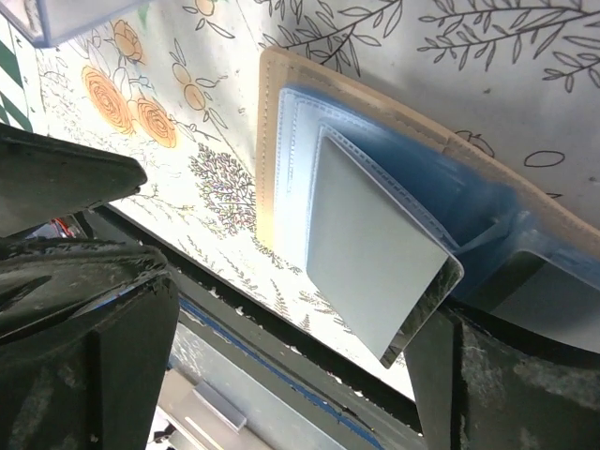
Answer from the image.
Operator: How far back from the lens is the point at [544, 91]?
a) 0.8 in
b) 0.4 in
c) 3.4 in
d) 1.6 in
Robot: c
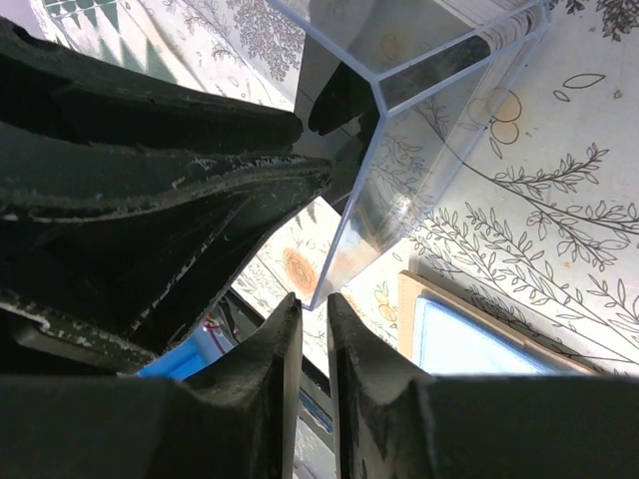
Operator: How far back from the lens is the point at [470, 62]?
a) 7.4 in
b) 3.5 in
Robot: b
